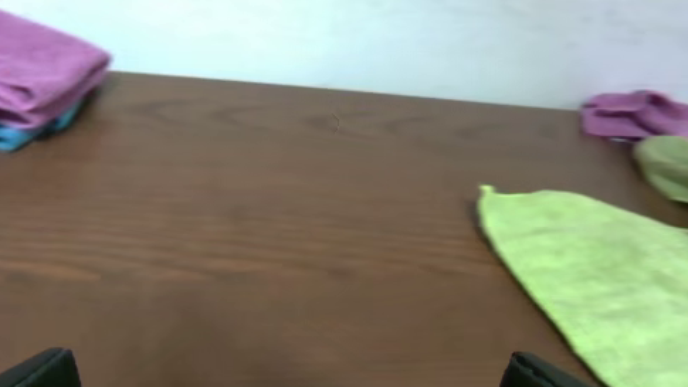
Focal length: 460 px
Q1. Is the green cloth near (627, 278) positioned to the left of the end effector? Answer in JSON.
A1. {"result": false}

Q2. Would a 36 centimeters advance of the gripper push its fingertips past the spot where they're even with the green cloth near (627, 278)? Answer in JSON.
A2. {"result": true}

